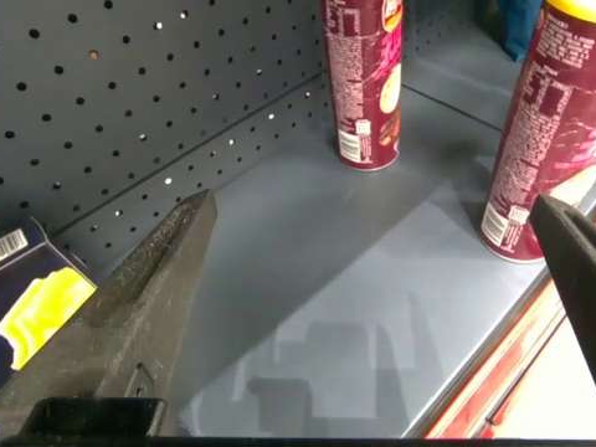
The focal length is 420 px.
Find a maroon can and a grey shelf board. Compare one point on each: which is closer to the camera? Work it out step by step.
Maroon can: at (361, 22), depth: about 29.9 cm
Grey shelf board: at (359, 293), depth: about 33.4 cm
Comparison: 29.9 < 33.4
Answer: maroon can
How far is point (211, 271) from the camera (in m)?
0.354
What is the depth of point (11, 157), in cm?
27.5
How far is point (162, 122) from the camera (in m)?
0.338
